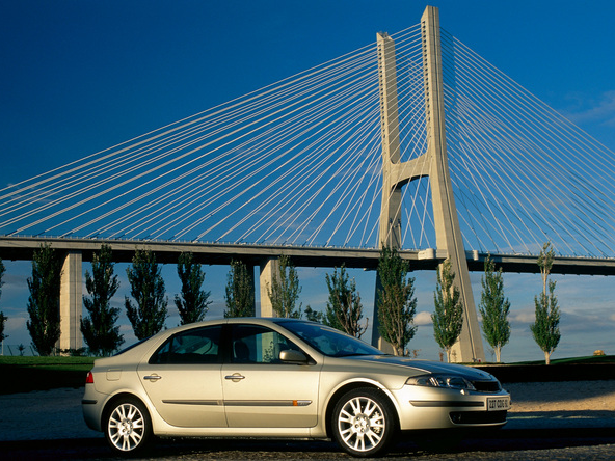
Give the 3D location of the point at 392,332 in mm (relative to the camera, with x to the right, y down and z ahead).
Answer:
(4896, 5920, 42886)

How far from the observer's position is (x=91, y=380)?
842 centimetres

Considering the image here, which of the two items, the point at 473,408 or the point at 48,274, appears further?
the point at 48,274

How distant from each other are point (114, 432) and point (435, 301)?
38.2 m

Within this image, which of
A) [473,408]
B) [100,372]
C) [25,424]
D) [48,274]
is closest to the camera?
[473,408]

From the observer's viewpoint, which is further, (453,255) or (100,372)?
(453,255)

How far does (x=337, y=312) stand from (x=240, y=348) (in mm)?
31210

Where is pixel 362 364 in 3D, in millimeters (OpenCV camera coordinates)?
(532, 1313, 7231)

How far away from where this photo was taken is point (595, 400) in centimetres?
1654

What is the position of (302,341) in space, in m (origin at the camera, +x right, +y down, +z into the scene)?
(-0.05, 1.14, 7.64)

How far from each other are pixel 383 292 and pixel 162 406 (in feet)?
127

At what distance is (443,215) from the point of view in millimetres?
48747

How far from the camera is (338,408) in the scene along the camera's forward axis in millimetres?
7160

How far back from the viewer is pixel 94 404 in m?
8.26

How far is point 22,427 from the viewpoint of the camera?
11.9m

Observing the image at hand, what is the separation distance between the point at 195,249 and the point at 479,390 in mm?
46780

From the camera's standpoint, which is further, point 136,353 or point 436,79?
point 436,79

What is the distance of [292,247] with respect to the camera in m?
56.0

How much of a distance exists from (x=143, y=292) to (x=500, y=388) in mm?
40111

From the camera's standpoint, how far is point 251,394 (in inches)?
294

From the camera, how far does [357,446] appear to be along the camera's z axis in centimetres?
708

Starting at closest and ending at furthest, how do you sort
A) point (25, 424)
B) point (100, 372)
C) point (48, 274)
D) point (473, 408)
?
point (473, 408) < point (100, 372) < point (25, 424) < point (48, 274)

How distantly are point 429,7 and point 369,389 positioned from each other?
45.7 metres
